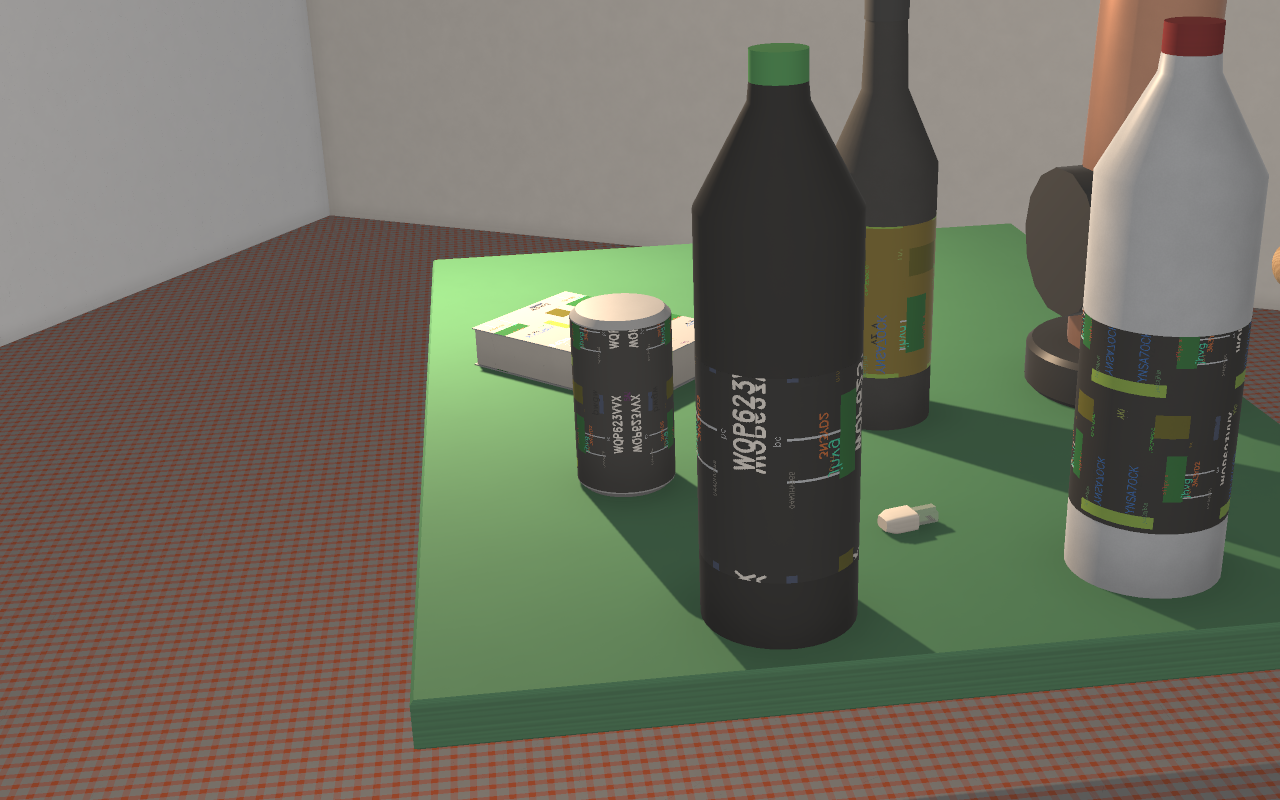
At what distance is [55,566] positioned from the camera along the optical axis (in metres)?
2.92

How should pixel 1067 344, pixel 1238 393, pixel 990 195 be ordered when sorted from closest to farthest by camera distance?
pixel 1238 393 < pixel 1067 344 < pixel 990 195

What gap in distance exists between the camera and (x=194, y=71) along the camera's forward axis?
470.4 cm

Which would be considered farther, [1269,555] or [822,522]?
[1269,555]

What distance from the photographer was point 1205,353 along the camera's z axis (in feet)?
2.60

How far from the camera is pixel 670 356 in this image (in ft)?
3.21

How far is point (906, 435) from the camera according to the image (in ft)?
3.52

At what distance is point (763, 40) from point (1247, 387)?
1.74 m

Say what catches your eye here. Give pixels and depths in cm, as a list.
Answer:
- bottle (779, 368): 75.1 cm

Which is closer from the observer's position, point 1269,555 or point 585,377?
point 1269,555

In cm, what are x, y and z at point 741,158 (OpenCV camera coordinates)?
(4.9, -11.7, 73.5)

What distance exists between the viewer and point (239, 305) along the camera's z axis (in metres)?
4.45

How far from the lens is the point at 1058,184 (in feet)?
3.58

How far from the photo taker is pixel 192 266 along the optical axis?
481.1cm

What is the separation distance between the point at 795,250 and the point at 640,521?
0.935 feet

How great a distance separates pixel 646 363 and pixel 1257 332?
338.0 centimetres

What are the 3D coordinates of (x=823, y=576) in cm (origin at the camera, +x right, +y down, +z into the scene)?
(9.7, 9.3, 79.9)

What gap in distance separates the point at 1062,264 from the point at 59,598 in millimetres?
2243
